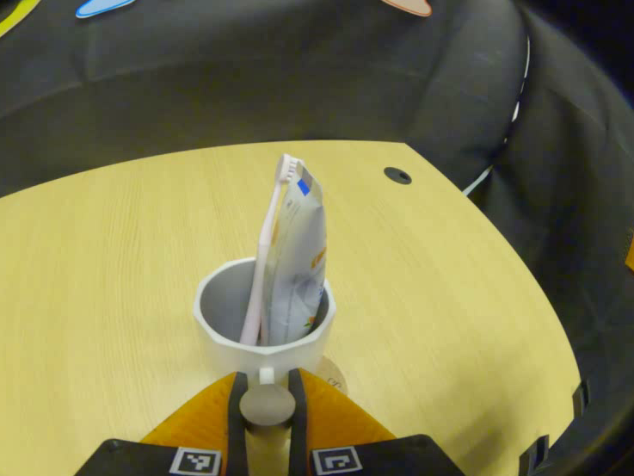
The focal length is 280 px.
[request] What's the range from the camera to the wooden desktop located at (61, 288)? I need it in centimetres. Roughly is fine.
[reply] 28 cm
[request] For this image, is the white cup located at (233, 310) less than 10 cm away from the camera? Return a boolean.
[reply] false
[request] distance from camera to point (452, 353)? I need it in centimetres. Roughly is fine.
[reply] 34 cm
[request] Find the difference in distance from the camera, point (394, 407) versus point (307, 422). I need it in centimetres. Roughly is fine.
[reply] 20 cm
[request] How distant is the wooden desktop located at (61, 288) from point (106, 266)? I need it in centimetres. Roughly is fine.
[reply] 10 cm
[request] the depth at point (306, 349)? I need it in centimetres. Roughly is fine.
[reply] 13 cm
